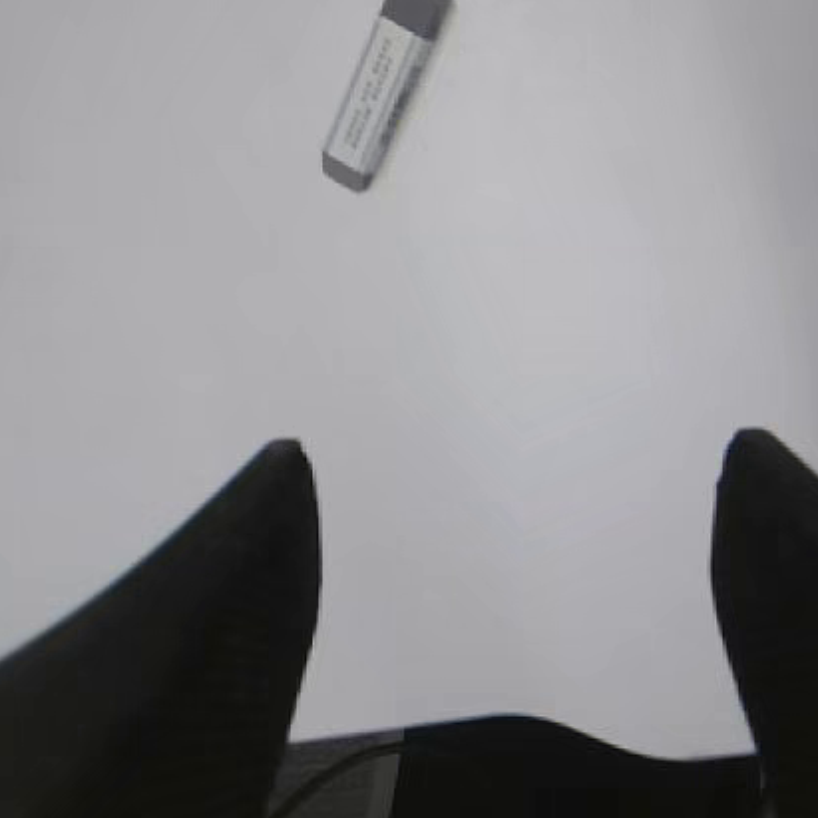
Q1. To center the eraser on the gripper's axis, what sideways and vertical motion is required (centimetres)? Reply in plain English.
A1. 2.7 centimetres left and 3.1 centimetres up, then it's aligned.

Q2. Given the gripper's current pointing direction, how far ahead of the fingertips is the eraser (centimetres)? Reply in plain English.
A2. About 17.8 centimetres, forward only.

